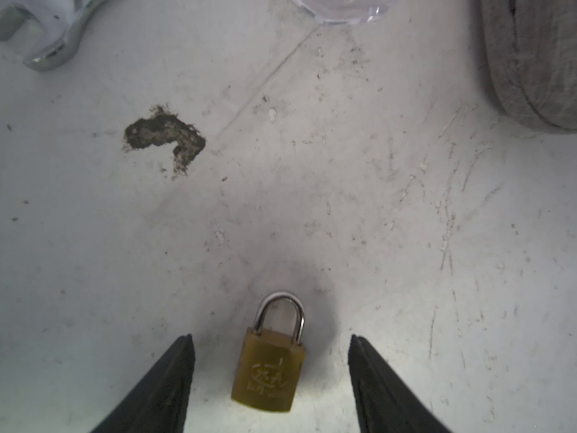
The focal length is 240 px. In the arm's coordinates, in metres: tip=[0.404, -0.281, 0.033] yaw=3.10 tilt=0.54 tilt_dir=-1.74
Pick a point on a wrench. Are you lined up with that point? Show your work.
Wrench: pixel (62, 17)
Going straight down, the gripper lands at: (272, 354)
Gap right in the picture ≈ -0.080 m
Gap up in the picture ≈ 0.122 m
Picture right, in the arm's axes = (cos(yaw), sin(yaw)) = (cos(3.10), sin(3.10)) = (-0.999, 0.042)
Picture up, in the arm's axes = (-sin(yaw), cos(yaw)) = (-0.042, -0.999)
Move = gap right × picture right + gap up × picture up = -0.080 × (-0.999, 0.042) + 0.122 × (-0.042, -0.999) = (0.075, -0.125) m
Target = tip + move = (0.404, -0.281) + (0.075, -0.125) = (0.479, -0.406) m
Distance to move = √(0.075² + (-0.125)²) = 0.146 m
Lined up (within 0.02 m)? 0.146 ≥ 0.02, so no
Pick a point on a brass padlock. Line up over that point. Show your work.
Brass padlock: pixel (271, 358)
Going straight down, the gripper lands at: (272, 354)
Gap right in the picture ≈ 0.000 m
Gap up in the picture ≈ -0.001 m
Picture right, in the arm's axes = (cos(yaw), sin(yaw)) = (cos(3.10), sin(3.10)) = (-0.999, 0.042)
Picture up, in the arm's axes = (-sin(yaw), cos(yaw)) = (-0.042, -0.999)
Move = gap right × picture right + gap up × picture up = 0.000 × (-0.999, 0.042) + (-0.001) × (-0.042, -0.999) = (0.000, 0.001) m
Target = tip + move = (0.404, -0.281) + (0.000, 0.001) = (0.404, -0.280) m
Distance to move = √(0.000² + 0.001²) = 0.001 m
Already lined up (within 0.02 m)? 0.001 < 0.02, so yes
